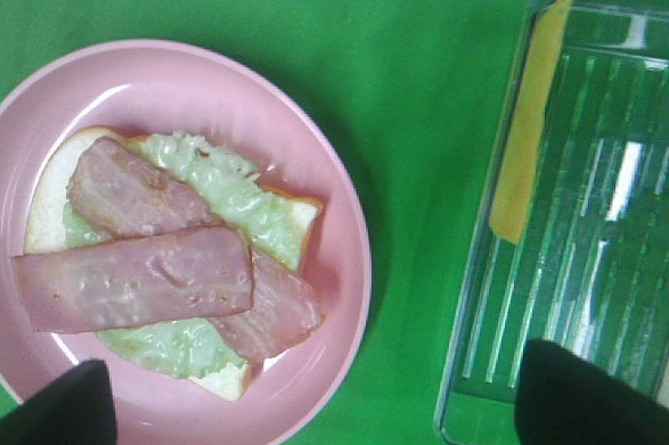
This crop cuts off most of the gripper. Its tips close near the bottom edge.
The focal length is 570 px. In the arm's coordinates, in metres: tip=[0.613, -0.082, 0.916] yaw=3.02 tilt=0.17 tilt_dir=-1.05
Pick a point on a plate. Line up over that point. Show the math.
Plate: pixel (136, 87)
Going straight down, the gripper lands at: (340, 246)
Offset right in the image ≈ -0.104 m
Offset up in the image ≈ 0.074 m
Image right, in the arm's axes = (cos(yaw), sin(yaw)) = (cos(3.02), sin(3.02)) = (-0.993, 0.121)
Image up, in the arm's axes = (-sin(yaw), cos(yaw)) = (-0.121, -0.993)
Move = offset right * image right + offset up * image up = -0.104 * (-0.993, 0.121) + 0.074 * (-0.121, -0.993) = (0.094, -0.086) m
Goal = tip + move = (0.613, -0.082) + (0.094, -0.086) = (0.707, -0.168) m
Distance to move = sqrt(0.094^2 + (-0.086)^2) = 0.127 m
Lined up before the move (within 0.02 m)? 0.127 >= 0.02, so no
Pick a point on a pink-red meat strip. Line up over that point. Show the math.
Pink-red meat strip: pixel (192, 272)
Going straight down, the gripper lands at: (340, 246)
Offset right in the image ≈ -0.069 m
Offset up in the image ≈ -0.010 m
Image right, in the arm's axes = (cos(yaw), sin(yaw)) = (cos(3.02), sin(3.02)) = (-0.993, 0.121)
Image up, in the arm's axes = (-sin(yaw), cos(yaw)) = (-0.121, -0.993)
Move = offset right * image right + offset up * image up = -0.069 * (-0.993, 0.121) + (-0.010) * (-0.121, -0.993) = (0.070, 0.002) m
Goal = tip + move = (0.613, -0.082) + (0.070, 0.002) = (0.683, -0.080) m
Distance to move = sqrt(0.070^2 + 0.002^2) = 0.070 m
Lined up before the move (within 0.02 m)? 0.070 >= 0.02, so no
